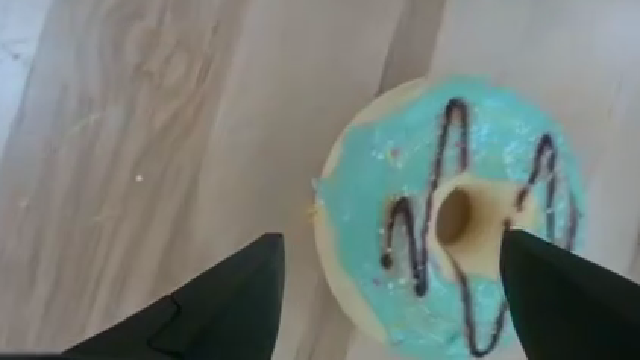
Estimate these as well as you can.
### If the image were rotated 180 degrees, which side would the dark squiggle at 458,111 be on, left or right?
left

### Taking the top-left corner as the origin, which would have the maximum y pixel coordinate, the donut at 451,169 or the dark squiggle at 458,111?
the donut

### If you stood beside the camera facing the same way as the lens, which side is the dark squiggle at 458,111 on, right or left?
right

